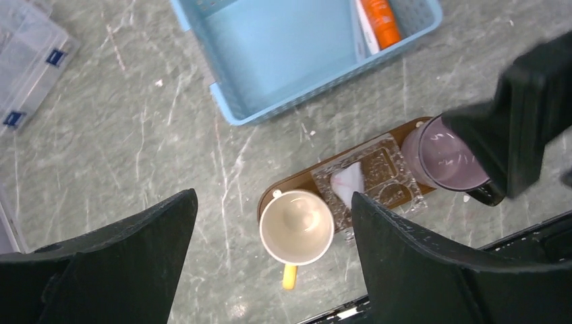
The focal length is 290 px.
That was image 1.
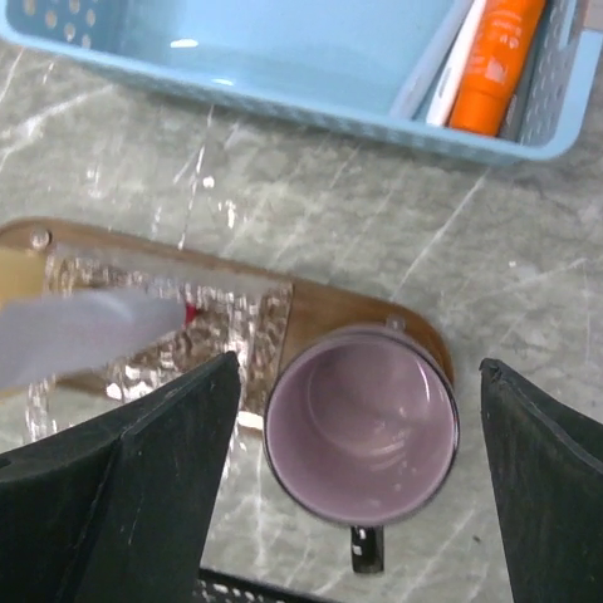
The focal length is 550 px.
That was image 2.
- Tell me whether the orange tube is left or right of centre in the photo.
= right
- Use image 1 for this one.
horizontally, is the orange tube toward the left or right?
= right
